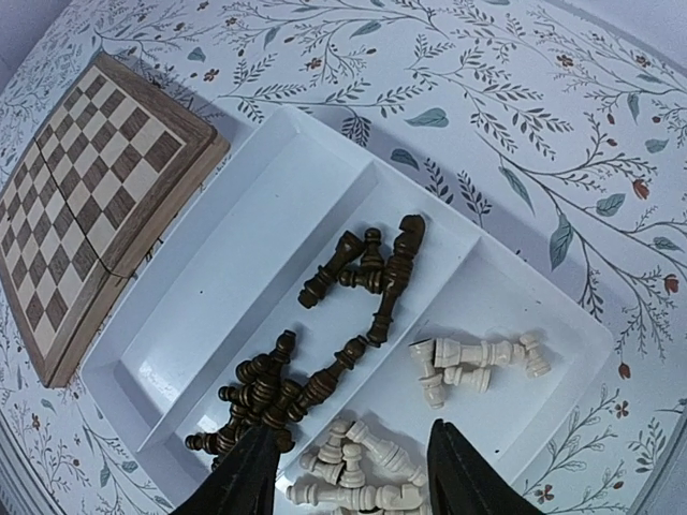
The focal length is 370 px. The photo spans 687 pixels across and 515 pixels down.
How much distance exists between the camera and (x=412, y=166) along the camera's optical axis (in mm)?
248

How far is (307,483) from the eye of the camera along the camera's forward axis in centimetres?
20.3

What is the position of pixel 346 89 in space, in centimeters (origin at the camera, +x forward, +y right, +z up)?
(27.6, 0.1, 13.4)

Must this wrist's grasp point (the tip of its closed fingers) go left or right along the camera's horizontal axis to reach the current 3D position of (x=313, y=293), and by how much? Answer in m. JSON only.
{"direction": "left", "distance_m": 0.021}

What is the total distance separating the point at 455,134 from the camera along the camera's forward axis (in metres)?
0.248

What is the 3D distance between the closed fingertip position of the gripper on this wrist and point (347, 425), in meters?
0.125

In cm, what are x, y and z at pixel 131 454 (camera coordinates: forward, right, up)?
(20.0, -15.0, -14.0)

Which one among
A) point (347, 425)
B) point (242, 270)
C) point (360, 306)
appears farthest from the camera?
point (242, 270)

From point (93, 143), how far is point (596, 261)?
446 mm

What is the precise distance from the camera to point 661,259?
195 mm

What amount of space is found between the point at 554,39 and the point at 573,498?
1.200 ft

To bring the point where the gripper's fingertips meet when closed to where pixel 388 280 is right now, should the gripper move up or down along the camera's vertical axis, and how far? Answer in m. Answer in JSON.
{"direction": "up", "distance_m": 0.037}

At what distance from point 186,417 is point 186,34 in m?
0.396

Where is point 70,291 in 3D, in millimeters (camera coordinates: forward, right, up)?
(258, -241, -32)

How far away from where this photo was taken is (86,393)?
0.261m

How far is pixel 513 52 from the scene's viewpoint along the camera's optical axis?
0.840 feet

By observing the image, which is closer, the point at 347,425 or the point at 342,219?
the point at 347,425

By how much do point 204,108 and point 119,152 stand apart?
0.089 meters

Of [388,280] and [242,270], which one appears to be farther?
[242,270]

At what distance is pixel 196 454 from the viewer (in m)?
0.227

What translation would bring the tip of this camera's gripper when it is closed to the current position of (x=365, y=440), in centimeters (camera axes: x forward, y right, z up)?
(10.6, 1.1, -5.9)

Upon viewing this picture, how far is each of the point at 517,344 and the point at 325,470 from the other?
0.140 meters

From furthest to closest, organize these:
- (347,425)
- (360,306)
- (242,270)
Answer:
(242,270) → (360,306) → (347,425)

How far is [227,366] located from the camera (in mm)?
236

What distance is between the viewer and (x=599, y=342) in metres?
0.179

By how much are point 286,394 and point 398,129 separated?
199mm
